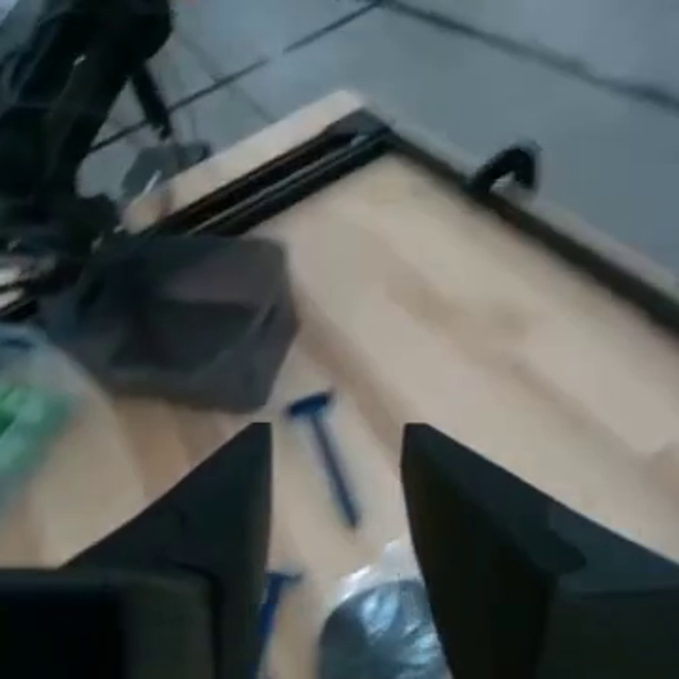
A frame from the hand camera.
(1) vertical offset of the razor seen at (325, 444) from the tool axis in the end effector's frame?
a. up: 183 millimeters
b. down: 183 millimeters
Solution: b
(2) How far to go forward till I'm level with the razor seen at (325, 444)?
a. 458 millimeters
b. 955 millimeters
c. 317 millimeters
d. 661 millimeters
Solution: c
